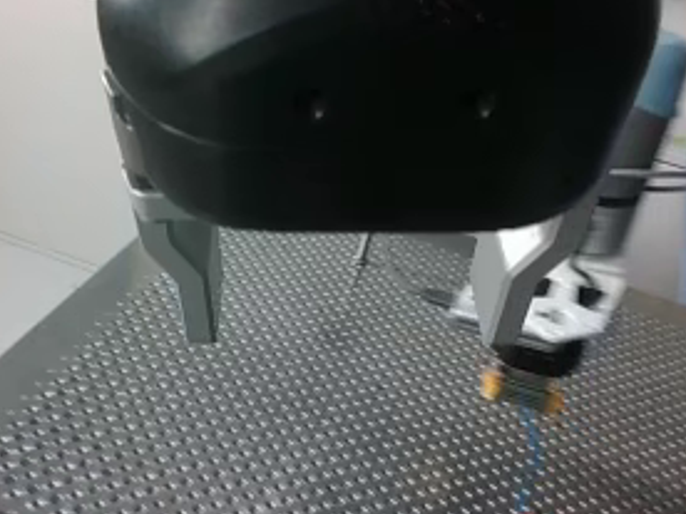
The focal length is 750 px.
Could you work out the distance between point (458, 274) and point (45, 55)?
1. 116.1 centimetres
2. 61.2 centimetres
1
What's the extra depth of point (458, 274) beyond point (632, 391)?
1. 4.0 centimetres
2. 23.4 centimetres
3. 7.3 centimetres
4. 13.1 centimetres
4
checking depth order, point (630, 333) or point (672, 229) nearer the camera?
1. point (672, 229)
2. point (630, 333)
2
Which is closer: point (418, 405), point (45, 55)?
1. point (45, 55)
2. point (418, 405)
2
How far from the camera would you say point (113, 475) is?
1. 39.2 centimetres
2. 58.6 centimetres
3. 87.4 centimetres
2
Between point (418, 405) and point (632, 391), how far is it?
1. 26.2 centimetres
2. 57.3 centimetres
1
dist point (630, 333) to point (113, 475)?
1. 64.3 centimetres
2. 122.6 centimetres
1
